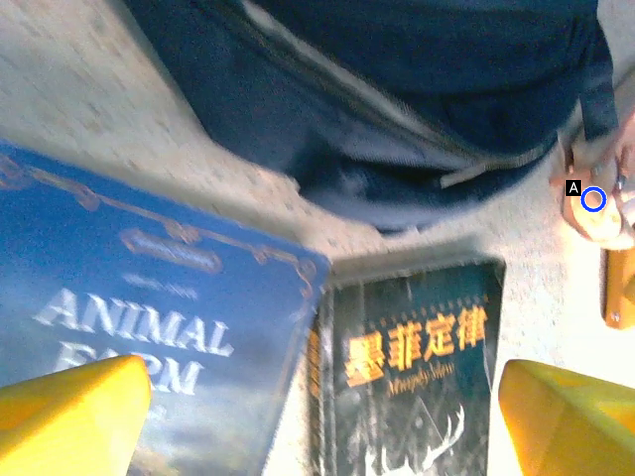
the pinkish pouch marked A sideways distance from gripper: Right: 9 in
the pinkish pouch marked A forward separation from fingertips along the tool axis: 10 in
